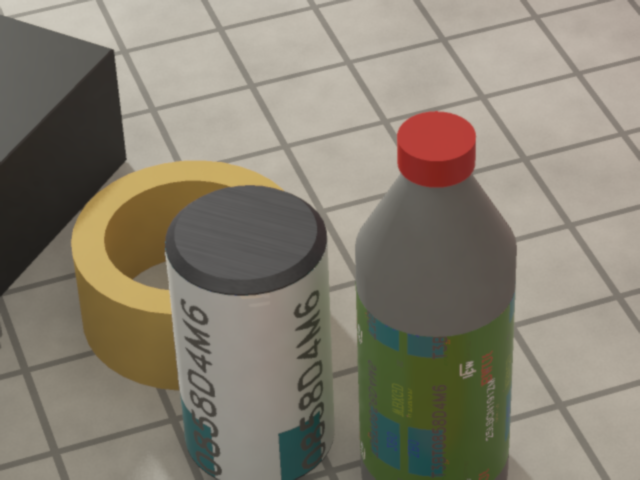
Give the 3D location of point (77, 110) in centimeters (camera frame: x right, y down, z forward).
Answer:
(-11.7, -6.2, 105.0)

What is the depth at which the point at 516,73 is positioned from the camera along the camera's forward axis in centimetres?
115.7

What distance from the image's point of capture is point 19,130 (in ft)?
3.341

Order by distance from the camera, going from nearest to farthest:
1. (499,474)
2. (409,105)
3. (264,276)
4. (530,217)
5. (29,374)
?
(264,276) < (499,474) < (29,374) < (530,217) < (409,105)

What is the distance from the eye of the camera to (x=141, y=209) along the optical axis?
102.5 cm

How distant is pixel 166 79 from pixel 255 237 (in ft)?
0.980

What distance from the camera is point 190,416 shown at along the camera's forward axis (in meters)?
0.930

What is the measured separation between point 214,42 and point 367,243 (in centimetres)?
35.8

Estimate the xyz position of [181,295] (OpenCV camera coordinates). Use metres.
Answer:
(-0.056, 0.022, 0.880)

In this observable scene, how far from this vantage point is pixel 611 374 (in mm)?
988

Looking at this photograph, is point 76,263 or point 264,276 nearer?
point 264,276

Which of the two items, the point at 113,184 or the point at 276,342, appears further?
the point at 113,184

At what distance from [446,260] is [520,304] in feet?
0.643

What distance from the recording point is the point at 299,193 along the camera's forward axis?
1089 mm

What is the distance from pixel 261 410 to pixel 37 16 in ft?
1.257

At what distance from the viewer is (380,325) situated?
860 mm

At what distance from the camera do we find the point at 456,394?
2.866ft
